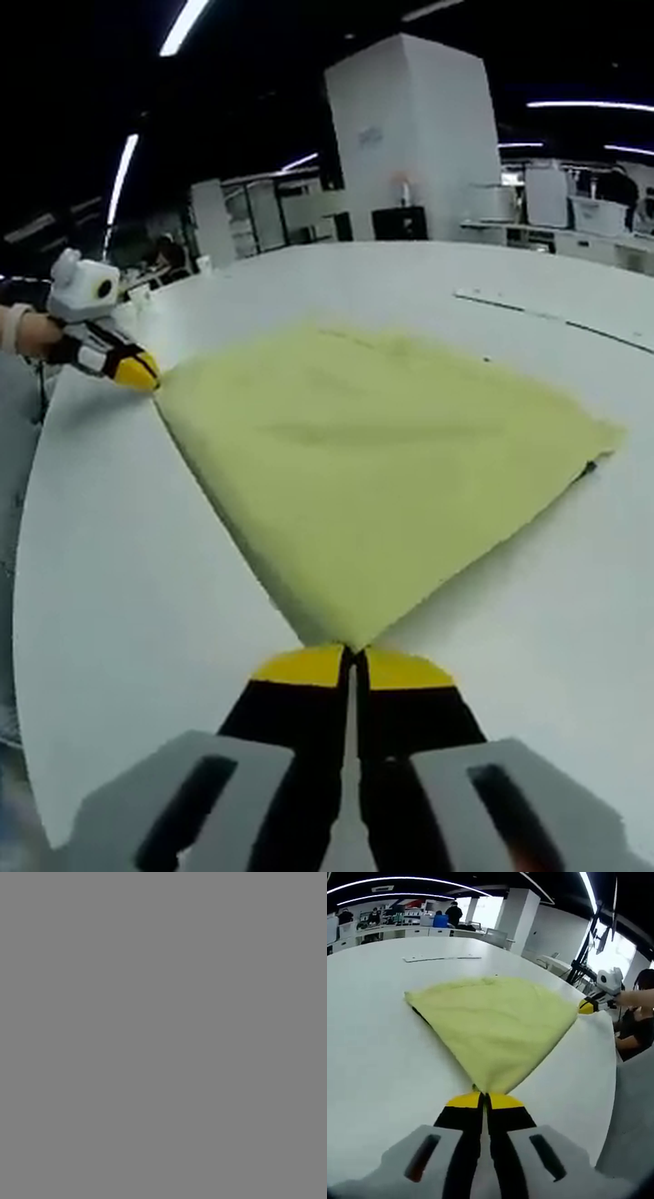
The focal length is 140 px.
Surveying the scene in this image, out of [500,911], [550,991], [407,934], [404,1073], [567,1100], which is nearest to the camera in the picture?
[404,1073]

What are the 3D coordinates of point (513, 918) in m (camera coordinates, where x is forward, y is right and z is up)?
(3.185, 0.740, 3.482)

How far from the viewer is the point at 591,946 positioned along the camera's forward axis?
0.579 metres

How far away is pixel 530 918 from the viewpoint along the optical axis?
3231 millimetres

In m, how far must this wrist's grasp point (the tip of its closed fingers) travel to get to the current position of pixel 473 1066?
0.025

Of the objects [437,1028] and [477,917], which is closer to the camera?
[437,1028]

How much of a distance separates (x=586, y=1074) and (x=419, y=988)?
33.3 cm

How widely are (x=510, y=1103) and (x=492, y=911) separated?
6092mm

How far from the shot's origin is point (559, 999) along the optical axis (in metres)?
0.383

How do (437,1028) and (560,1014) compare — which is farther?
(560,1014)

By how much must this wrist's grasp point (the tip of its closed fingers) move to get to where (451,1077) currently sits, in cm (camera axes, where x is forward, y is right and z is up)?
(1.0, -2.9, 0.5)

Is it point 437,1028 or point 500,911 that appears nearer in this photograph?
point 437,1028

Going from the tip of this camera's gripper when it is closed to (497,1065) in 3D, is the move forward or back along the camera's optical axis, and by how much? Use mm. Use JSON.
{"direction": "forward", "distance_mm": 26}

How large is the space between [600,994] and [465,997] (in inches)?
15.48

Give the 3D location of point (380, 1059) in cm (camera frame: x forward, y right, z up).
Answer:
(11.9, -11.6, -2.7)

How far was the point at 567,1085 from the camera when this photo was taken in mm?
166

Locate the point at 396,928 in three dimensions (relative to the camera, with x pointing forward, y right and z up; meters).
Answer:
(1.398, -1.431, 1.655)

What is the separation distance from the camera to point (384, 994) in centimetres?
19.7

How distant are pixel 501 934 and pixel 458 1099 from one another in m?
3.136

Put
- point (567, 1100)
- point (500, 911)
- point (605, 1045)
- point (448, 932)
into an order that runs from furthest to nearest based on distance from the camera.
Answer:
point (500, 911) > point (448, 932) > point (605, 1045) > point (567, 1100)

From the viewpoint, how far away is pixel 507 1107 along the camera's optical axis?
90mm

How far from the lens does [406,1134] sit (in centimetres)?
8.1

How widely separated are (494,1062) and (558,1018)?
0.209 metres

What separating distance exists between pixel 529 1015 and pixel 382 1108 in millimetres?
257

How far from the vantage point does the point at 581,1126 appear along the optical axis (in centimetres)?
12.4

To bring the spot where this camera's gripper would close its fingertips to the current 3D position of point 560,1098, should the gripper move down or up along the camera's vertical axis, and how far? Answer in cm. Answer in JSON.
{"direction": "down", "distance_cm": 3.0}

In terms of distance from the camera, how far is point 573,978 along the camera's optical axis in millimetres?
887
